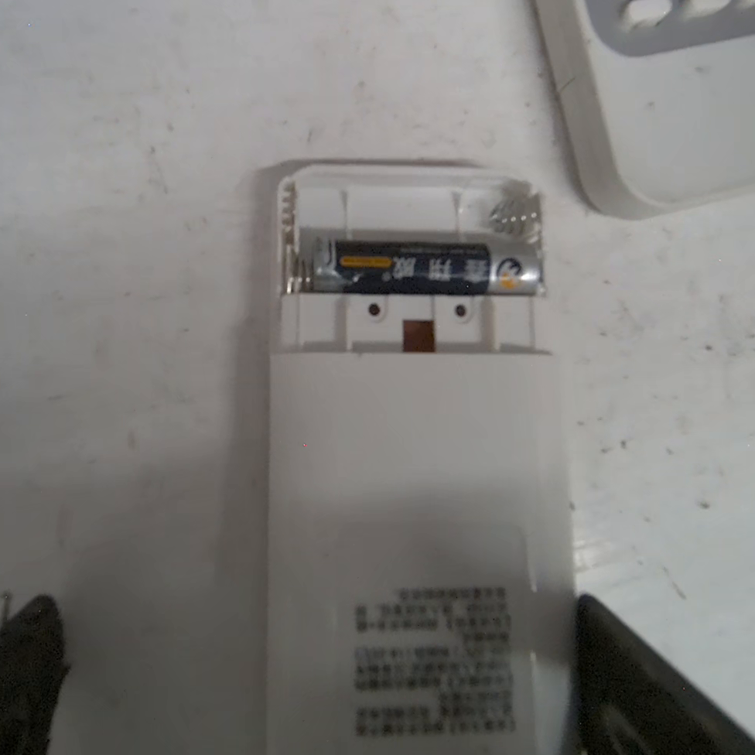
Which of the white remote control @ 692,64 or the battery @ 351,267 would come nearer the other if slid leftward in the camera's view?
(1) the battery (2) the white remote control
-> (2)
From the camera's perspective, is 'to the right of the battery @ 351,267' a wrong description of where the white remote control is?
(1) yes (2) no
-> (2)
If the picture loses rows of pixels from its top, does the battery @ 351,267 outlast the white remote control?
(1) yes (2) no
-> (1)
